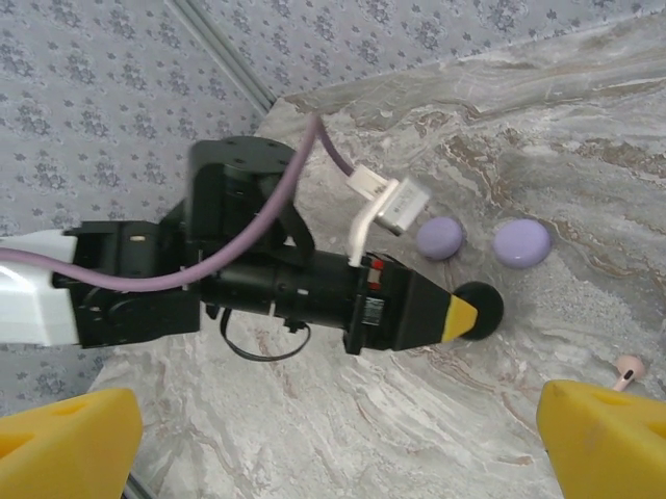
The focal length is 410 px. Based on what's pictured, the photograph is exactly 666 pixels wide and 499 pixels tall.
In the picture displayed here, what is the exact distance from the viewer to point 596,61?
46.3 cm

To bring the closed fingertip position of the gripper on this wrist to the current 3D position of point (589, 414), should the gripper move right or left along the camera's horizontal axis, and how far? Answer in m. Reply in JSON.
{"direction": "right", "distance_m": 0.047}

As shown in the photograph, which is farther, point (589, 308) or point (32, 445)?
point (589, 308)

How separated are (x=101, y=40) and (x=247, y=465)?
2.358 feet

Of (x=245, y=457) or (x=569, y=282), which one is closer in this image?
(x=569, y=282)

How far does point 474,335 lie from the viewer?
1.079ft

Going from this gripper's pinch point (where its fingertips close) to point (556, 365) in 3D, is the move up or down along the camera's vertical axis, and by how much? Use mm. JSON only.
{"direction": "down", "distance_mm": 56}

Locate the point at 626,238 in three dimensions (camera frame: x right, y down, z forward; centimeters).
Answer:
(24.8, -1.0, 34.1)

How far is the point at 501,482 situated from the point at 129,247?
30.9 centimetres

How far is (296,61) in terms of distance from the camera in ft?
2.654

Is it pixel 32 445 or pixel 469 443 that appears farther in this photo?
pixel 469 443

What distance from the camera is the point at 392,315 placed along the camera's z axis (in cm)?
27.9

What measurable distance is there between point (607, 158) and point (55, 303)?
47.0cm

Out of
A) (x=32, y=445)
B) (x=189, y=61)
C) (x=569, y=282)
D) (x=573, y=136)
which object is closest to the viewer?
(x=32, y=445)

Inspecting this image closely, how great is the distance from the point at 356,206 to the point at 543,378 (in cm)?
31.6

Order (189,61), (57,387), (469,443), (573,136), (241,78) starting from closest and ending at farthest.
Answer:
(469,443), (573,136), (57,387), (189,61), (241,78)

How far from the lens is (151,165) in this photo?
30.60 inches

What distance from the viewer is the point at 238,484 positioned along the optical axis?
41.5 centimetres

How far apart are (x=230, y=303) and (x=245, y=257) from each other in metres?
0.035

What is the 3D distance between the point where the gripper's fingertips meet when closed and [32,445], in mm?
58

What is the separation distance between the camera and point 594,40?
0.484 m

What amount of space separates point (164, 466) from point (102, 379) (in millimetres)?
256

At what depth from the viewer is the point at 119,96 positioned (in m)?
0.723

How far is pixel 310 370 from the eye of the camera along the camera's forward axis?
0.445m

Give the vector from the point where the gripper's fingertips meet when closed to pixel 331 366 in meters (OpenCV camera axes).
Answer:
(-0.004, 0.089, 0.341)

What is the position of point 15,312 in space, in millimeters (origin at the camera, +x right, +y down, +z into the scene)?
(-182, 36, 229)

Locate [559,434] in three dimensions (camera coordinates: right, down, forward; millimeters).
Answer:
(48, 40, 86)
